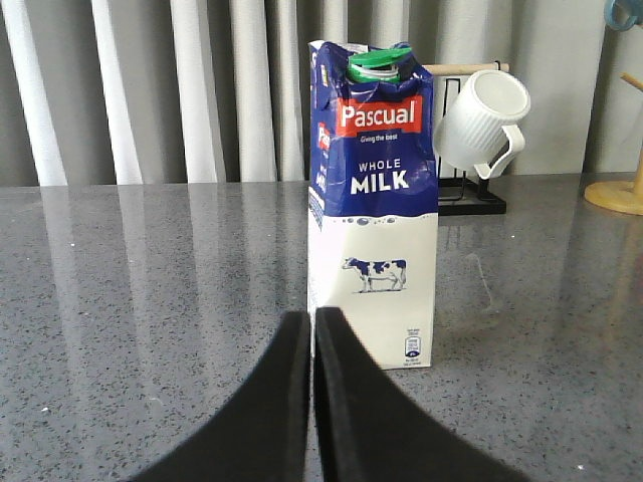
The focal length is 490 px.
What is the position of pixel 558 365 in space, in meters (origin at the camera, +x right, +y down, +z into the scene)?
(0.158, 0.098, 0.332)

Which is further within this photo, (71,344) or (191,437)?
(71,344)

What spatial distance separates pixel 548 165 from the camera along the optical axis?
79.6 cm

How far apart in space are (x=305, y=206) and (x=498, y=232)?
240 mm

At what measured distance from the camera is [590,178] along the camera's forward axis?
763 mm

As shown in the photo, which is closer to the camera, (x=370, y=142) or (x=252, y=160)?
(x=370, y=142)

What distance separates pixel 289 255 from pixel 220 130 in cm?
33.4

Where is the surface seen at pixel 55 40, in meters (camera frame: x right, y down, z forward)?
(-0.375, -0.251, 0.699)

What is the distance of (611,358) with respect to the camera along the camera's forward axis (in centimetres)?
33.8

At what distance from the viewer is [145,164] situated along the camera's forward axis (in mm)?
756

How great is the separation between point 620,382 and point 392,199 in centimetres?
19.1

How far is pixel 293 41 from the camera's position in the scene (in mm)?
698

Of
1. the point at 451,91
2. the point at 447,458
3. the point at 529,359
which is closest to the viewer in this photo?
the point at 447,458

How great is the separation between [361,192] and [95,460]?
201 millimetres

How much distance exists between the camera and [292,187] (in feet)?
2.407

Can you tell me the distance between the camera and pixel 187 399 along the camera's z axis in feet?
0.994

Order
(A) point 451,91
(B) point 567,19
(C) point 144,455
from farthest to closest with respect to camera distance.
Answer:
(B) point 567,19
(A) point 451,91
(C) point 144,455

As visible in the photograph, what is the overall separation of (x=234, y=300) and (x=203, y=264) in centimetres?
8.3

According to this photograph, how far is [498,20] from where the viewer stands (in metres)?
0.703

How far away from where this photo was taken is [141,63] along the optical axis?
2.347ft

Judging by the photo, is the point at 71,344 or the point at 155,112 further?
the point at 155,112

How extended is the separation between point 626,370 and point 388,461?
0.335 metres

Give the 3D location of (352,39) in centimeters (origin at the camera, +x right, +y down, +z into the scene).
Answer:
(4.3, -25.7, 70.9)
